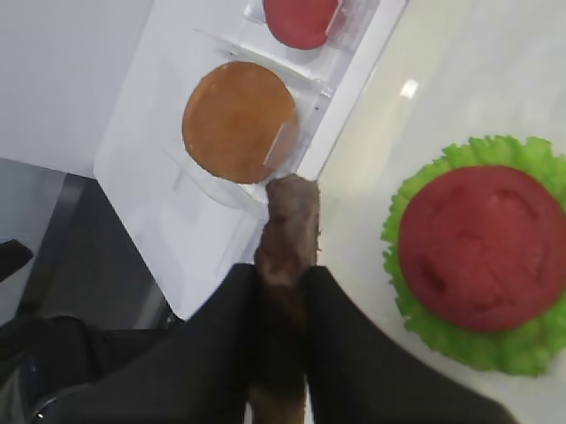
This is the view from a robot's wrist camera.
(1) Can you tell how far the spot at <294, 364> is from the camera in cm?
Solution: 11.1
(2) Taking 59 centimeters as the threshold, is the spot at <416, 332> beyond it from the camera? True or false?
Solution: False.
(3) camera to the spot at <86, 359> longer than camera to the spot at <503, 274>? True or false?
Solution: True.
